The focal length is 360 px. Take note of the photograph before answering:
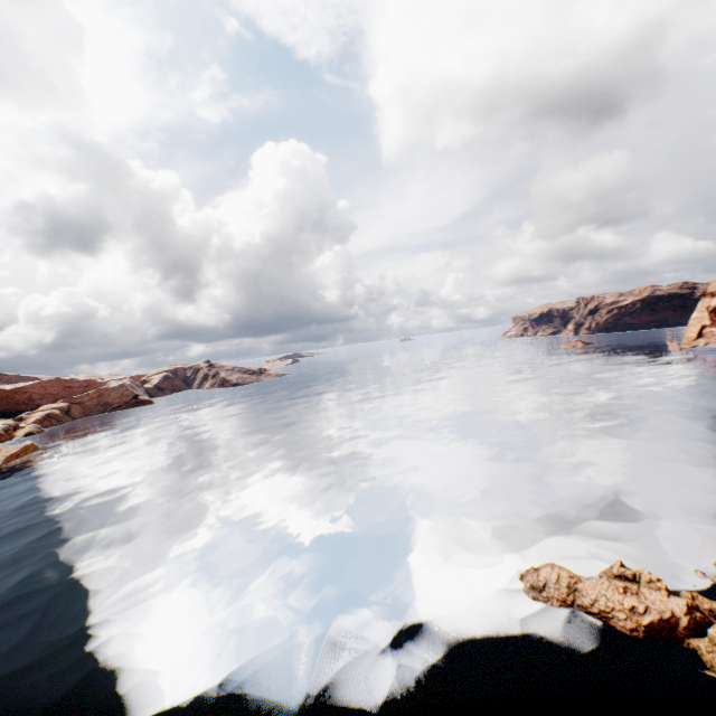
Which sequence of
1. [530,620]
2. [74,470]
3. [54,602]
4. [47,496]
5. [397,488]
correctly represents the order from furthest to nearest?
1. [74,470]
2. [47,496]
3. [397,488]
4. [54,602]
5. [530,620]

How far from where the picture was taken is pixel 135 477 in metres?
39.2

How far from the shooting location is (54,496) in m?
36.6

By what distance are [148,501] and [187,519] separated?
7.32m

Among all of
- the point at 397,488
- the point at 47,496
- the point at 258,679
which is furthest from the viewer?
the point at 47,496

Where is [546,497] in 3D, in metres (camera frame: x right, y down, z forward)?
(12.23, 9.04, 23.23)

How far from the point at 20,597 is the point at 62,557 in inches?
155

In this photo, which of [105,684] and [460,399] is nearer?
[105,684]

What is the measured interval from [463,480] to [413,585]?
11.9m

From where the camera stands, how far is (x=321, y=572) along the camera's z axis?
61.7 feet

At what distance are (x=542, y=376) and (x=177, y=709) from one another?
6727 cm

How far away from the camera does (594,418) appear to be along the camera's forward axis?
3762 cm

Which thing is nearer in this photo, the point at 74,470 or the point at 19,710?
the point at 19,710

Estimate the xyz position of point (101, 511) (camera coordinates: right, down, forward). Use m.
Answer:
(-22.20, 13.30, 30.95)

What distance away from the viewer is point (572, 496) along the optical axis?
22922 millimetres

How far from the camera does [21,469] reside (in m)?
49.7

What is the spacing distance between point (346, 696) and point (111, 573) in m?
17.1

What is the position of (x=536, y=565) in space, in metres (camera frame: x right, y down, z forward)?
(8.51, 9.90, 17.08)

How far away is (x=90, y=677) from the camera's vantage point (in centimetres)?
1427

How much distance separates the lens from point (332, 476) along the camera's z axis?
31781 mm

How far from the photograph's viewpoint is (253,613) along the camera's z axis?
16.5 metres

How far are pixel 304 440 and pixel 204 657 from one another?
30386 millimetres

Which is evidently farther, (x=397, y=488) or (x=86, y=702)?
(x=397, y=488)
